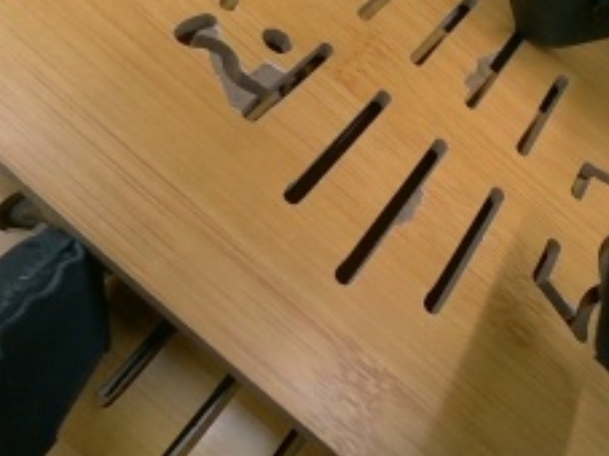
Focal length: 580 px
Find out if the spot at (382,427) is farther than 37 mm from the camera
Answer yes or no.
yes
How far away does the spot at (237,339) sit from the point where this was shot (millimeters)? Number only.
88
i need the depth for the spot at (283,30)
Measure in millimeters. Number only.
117
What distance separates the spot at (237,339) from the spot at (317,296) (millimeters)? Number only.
15
